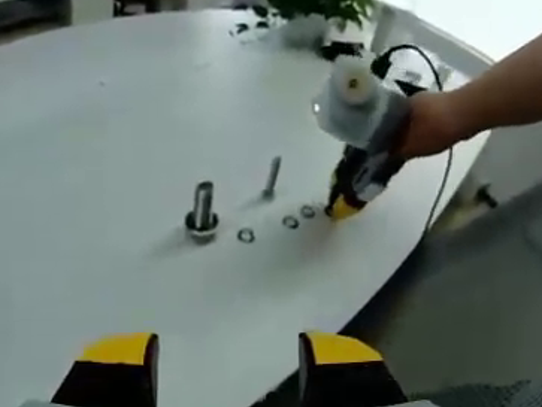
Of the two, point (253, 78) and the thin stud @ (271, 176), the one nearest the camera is the thin stud @ (271, 176).
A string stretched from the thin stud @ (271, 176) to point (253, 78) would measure 0.384 m.
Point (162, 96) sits 0.529 m from the camera.
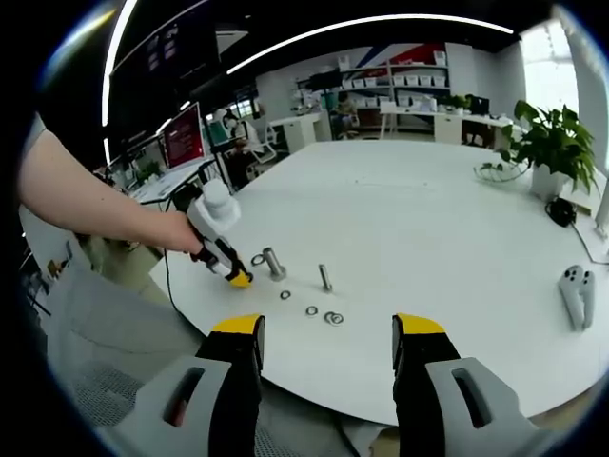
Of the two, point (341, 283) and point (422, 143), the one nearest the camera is point (341, 283).
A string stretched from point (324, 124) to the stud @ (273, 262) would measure 3.983 m.
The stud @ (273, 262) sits 0.344 m from the camera.
